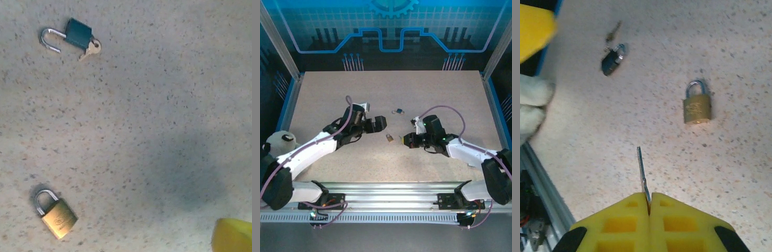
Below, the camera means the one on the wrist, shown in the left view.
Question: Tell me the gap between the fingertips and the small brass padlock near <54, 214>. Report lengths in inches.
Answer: 5.4

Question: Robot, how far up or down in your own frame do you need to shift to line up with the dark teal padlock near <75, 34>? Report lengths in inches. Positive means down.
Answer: -1.5

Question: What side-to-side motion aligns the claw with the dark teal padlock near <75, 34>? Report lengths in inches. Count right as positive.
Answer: -0.7

